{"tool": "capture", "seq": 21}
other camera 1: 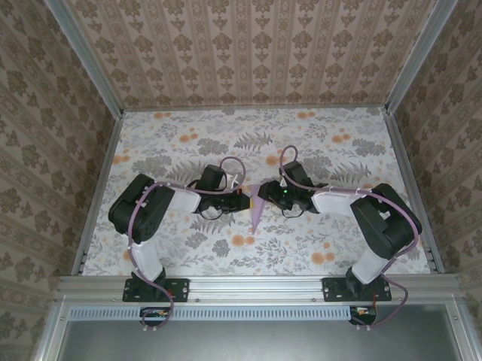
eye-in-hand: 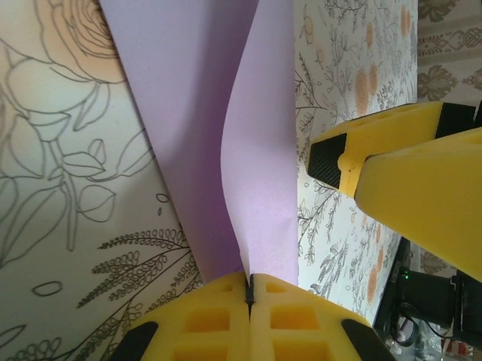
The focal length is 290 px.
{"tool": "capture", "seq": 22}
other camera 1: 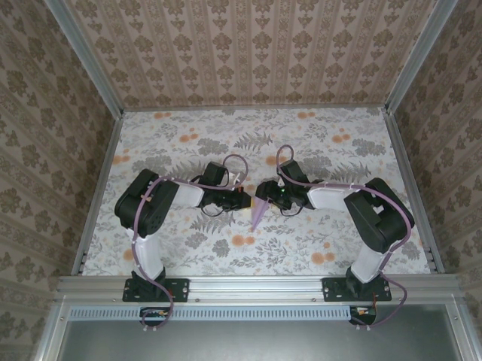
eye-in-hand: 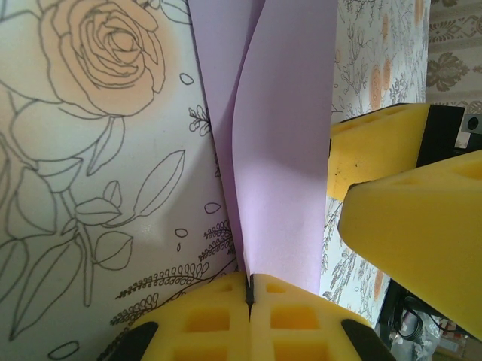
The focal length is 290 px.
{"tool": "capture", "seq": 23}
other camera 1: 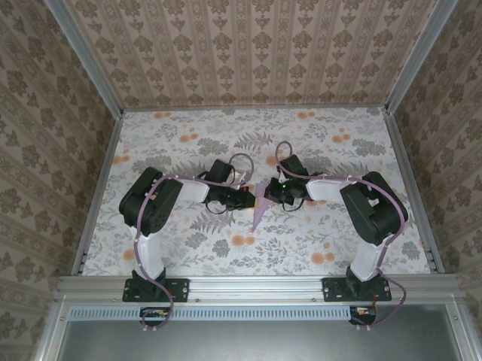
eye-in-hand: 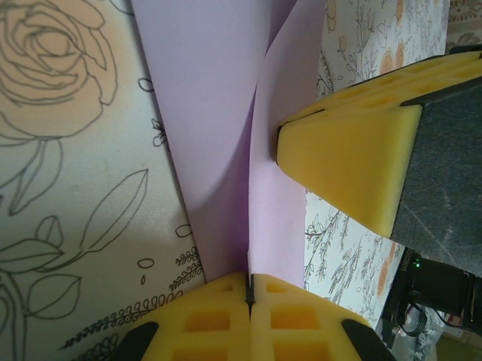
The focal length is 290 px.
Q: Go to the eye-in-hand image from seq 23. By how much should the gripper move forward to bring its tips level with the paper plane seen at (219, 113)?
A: approx. 0.008 m
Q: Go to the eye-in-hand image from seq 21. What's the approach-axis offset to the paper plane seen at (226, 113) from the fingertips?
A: approx. 0.017 m
